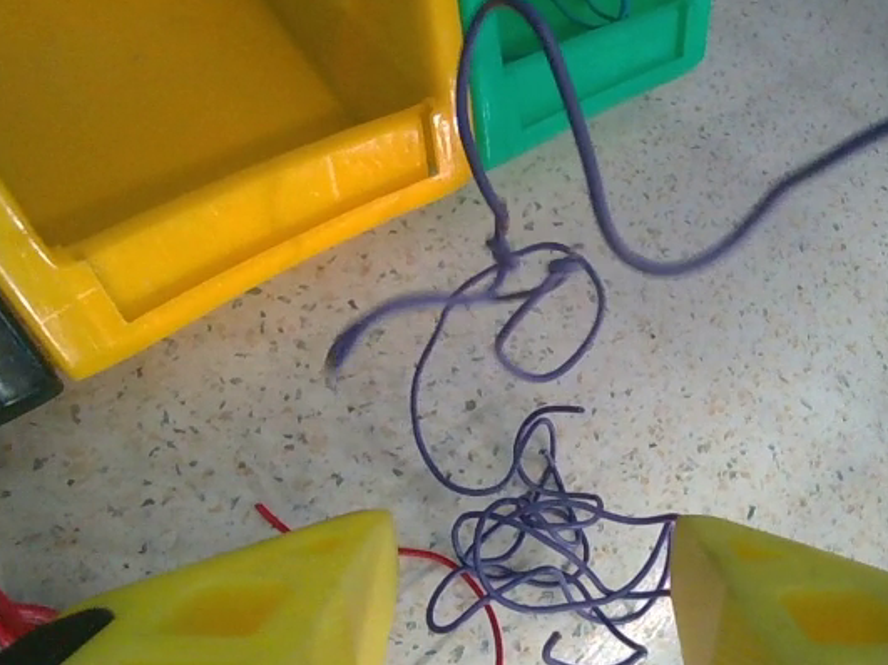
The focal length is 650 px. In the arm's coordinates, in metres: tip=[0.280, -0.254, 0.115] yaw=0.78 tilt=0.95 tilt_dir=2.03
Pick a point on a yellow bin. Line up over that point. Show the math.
Yellow bin: at (241, 229)
Going straight down, the gripper lands at: (384, 567)
Gap right in the picture ≈ -0.050 m
Gap up in the picture ≈ 0.073 m
Picture right, in the arm's axes = (cos(yaw), sin(yaw)) = (cos(0.78), sin(0.78)) = (0.711, 0.703)
Picture up, in the arm's axes = (-sin(yaw), cos(yaw)) = (-0.703, 0.711)
Move = gap right * picture right + gap up * picture up = -0.050 * (0.711, 0.703) + 0.073 * (-0.703, 0.711) = (-0.087, 0.017) m
New position = tip + move = (0.280, -0.254) + (-0.087, 0.017) = (0.193, -0.237) m
Distance to move = sqrt((-0.087)^2 + 0.017^2) = 0.089 m
Lined up before moving (within 0.02 m)? 0.089 >= 0.02, so no
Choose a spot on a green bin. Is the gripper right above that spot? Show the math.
Green bin: at (624, 45)
Going straight down, the gripper lands at: (384, 567)
Gap right in the picture ≈ 0.059 m
Gap up in the picture ≈ 0.171 m
Picture right, in the arm's axes = (cos(yaw), sin(yaw)) = (cos(0.78), sin(0.78)) = (0.711, 0.703)
Picture up, in the arm's axes = (-sin(yaw), cos(yaw)) = (-0.703, 0.711)
Move = gap right * picture right + gap up * picture up = 0.059 * (0.711, 0.703) + 0.171 * (-0.703, 0.711) = (-0.078, 0.163) m
New position = tip + move = (0.280, -0.254) + (-0.078, 0.163) = (0.202, -0.091) m
Distance to move = sqrt((-0.078)^2 + 0.163^2) = 0.181 m
Lined up (within 0.02 m)? 0.181 >= 0.02, so no
